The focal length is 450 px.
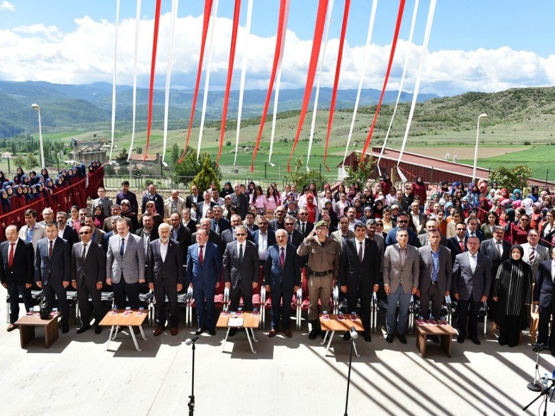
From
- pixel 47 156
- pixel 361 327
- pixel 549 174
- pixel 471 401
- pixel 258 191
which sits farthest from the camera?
pixel 47 156

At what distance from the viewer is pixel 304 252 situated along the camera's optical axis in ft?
20.5

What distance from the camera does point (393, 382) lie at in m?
5.37

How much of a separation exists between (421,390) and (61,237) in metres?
5.51

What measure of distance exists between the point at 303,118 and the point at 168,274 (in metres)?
3.00

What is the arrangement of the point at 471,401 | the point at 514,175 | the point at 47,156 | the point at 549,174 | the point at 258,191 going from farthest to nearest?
the point at 47,156 > the point at 549,174 > the point at 514,175 > the point at 258,191 > the point at 471,401

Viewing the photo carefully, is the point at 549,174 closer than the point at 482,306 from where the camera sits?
No

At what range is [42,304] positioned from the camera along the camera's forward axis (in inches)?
264

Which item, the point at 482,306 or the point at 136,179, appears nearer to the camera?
the point at 482,306

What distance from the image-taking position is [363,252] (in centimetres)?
630

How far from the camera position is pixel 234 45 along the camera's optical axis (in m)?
5.14

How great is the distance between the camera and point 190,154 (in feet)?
70.6

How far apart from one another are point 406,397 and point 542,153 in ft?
228

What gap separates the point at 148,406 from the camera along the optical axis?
4806 mm

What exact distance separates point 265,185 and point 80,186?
506 inches

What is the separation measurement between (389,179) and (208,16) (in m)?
8.73

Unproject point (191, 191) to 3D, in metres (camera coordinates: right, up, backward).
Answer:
(-2.00, 0.39, -10.45)

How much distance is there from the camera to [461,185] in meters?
13.5

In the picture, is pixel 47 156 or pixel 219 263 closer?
pixel 219 263

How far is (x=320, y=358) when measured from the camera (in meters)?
5.91

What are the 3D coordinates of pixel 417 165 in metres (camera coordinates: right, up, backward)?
(10.73, 3.24, -33.99)

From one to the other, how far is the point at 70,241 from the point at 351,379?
4756mm

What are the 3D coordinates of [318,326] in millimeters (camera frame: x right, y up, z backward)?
(594, -1735, -6520)
